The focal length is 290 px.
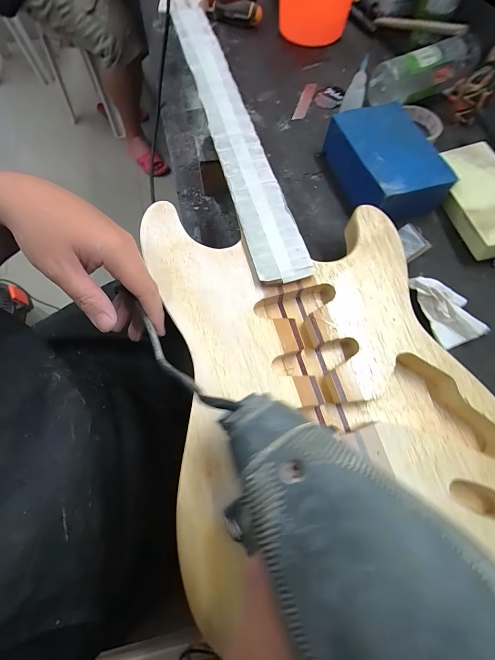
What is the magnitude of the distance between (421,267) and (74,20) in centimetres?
157.3

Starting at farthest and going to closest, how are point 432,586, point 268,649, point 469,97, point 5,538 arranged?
point 469,97 > point 5,538 > point 268,649 > point 432,586

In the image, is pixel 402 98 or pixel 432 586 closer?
pixel 432 586

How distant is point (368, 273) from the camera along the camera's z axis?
0.301m

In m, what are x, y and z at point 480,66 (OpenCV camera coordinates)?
(0.363, -0.410, 0.459)

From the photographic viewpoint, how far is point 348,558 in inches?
3.66

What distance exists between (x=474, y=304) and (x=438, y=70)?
0.392 m

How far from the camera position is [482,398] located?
26.4 cm

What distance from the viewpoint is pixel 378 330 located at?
282 mm

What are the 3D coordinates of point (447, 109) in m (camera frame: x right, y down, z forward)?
(0.343, -0.378, 0.504)

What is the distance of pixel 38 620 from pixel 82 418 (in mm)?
122

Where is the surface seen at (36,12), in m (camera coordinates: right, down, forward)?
(-0.830, -1.249, 1.161)

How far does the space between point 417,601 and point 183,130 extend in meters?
0.598

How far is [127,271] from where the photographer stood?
10.08 inches

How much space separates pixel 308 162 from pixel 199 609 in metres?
0.536

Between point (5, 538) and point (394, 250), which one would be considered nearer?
point (5, 538)

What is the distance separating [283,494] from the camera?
10.4 centimetres

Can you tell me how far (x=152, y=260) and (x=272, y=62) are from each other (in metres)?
0.425

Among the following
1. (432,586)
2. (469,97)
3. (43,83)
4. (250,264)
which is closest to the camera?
(432,586)

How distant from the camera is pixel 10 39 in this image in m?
1.705

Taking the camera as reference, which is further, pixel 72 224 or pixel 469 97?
pixel 469 97

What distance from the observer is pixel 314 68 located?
20.81 inches

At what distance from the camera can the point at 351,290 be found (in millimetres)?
297
